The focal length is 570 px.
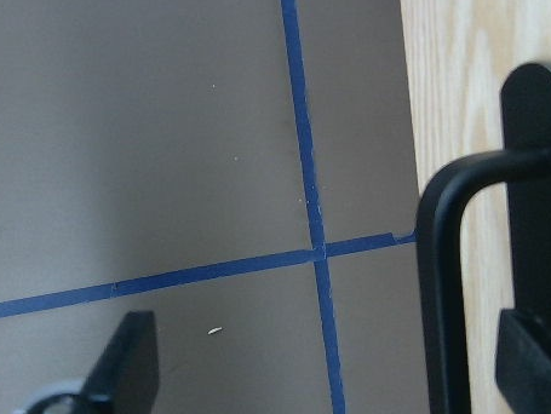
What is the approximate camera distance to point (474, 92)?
0.216m

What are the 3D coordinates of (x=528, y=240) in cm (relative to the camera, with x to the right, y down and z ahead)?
(8.4, 1.1, 18.7)

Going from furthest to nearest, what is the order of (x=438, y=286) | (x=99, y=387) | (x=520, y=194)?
(x=520, y=194), (x=438, y=286), (x=99, y=387)

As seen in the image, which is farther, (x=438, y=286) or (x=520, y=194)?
(x=520, y=194)

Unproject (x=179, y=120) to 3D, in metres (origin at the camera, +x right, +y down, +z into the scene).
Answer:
(-0.062, -0.056, 0.368)

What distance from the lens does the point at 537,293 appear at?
7.32 inches

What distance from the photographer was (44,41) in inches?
13.79

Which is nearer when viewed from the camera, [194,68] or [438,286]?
[438,286]

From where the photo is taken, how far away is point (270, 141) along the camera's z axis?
0.378 m

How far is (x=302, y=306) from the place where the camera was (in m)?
0.397

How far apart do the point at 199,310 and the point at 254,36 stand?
0.186 m

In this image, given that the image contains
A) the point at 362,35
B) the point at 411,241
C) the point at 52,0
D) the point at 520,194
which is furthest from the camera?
the point at 411,241

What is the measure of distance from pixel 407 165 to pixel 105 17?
0.727 feet

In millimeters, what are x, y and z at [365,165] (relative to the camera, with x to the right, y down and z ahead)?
(62, -29, 390)

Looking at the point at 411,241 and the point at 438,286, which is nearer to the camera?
the point at 438,286

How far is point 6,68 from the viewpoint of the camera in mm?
349

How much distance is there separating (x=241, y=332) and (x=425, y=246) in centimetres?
26.6

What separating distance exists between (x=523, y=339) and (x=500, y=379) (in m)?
0.020

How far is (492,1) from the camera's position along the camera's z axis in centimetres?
20.0

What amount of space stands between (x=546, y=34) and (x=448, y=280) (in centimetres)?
9.1

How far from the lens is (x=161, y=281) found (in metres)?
0.380

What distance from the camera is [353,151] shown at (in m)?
0.387

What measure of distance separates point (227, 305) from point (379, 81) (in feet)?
0.606
